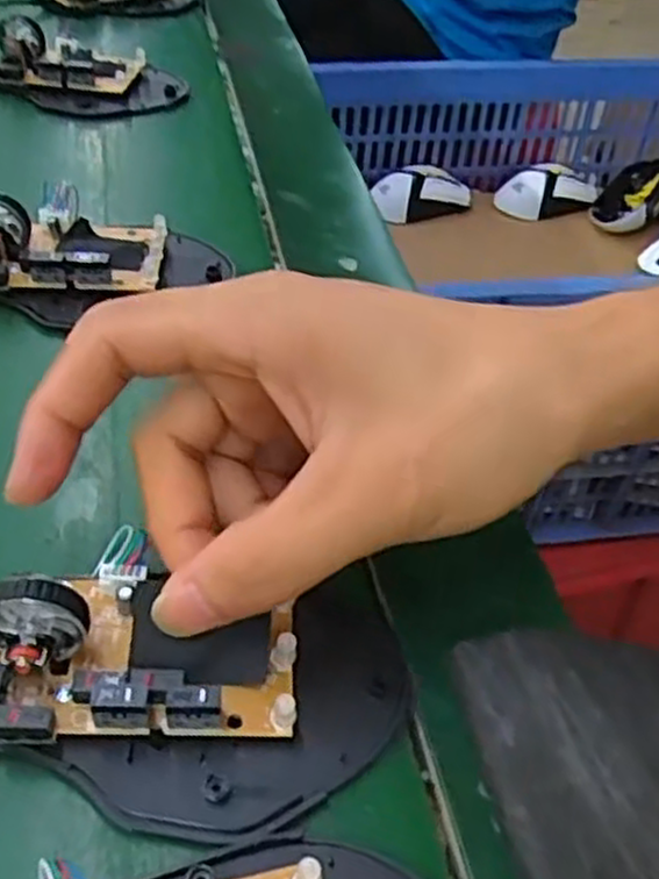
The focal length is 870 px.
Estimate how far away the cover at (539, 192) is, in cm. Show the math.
Edge pixels: (493, 205), (593, 182)
True size ≈ 11.5 cm
Size in pixels = √((593 - 493)² + (205 - 182)²) = 103 px
Depth = focal length × true size / size in pixels = 870 × 11.5 / 103 = 97.1 cm
